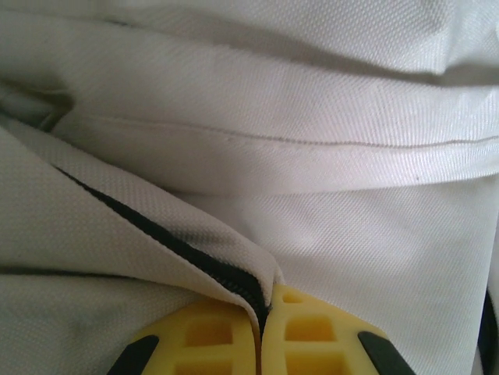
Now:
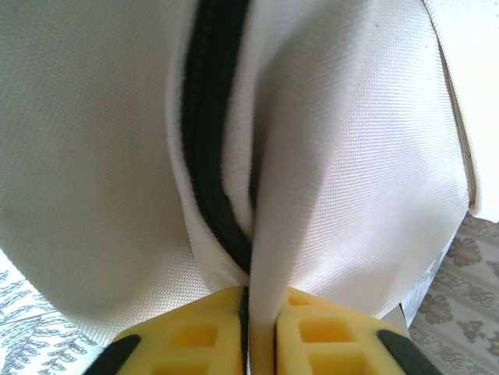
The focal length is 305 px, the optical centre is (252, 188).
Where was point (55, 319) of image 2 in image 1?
out of view
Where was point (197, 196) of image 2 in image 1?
moved
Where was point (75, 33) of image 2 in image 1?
out of view
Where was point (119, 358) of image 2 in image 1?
on the gripper
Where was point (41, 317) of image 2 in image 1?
out of view
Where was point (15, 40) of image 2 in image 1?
out of view
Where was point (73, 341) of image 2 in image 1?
out of view
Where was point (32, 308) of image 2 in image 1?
out of view
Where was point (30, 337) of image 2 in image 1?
out of view
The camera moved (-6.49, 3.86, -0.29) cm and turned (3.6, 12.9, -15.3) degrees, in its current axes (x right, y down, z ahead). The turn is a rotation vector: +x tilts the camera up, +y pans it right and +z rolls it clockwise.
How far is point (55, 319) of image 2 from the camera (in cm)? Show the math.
Match in image 1: out of view, so can't triangulate
Depth ~ 11.4 cm
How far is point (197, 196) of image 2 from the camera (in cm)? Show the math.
Match in image 1: it moved, so can't triangulate
Depth ~ 9.0 cm
